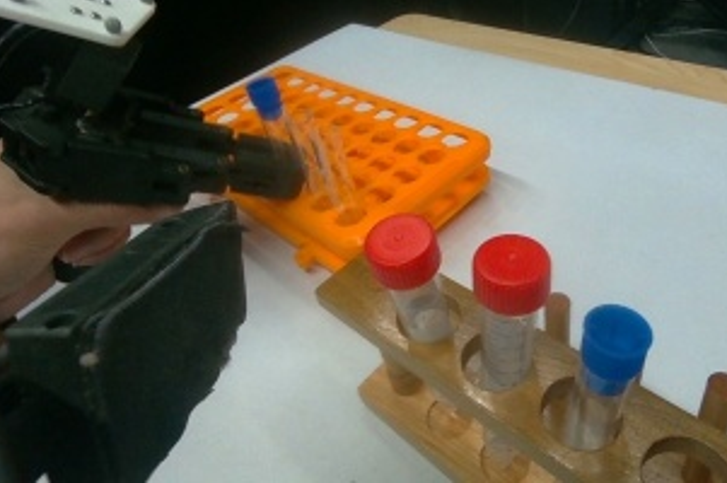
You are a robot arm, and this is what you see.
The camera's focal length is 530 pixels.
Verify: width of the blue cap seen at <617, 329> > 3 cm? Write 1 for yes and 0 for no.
0
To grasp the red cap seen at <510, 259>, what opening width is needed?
1.9 cm.
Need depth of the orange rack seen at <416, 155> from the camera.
33.1 cm.
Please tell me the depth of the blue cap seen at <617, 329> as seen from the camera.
12.8 cm.
